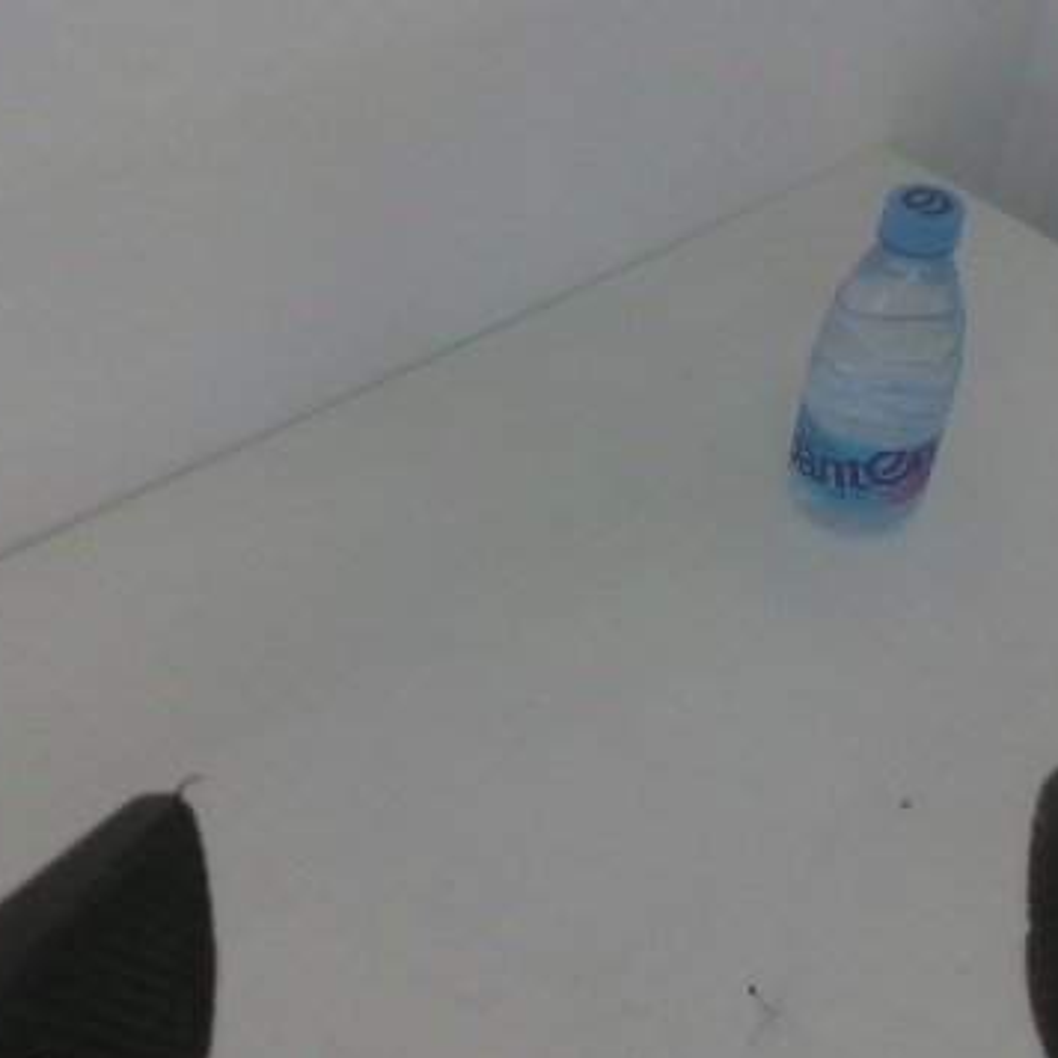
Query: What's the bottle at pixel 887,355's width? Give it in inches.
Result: 2.3 inches
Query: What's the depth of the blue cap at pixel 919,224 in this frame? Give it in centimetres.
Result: 52.4 centimetres
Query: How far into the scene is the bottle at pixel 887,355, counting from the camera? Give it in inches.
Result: 21.6 inches
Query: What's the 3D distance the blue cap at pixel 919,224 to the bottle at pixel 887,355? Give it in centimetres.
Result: 5.4 centimetres
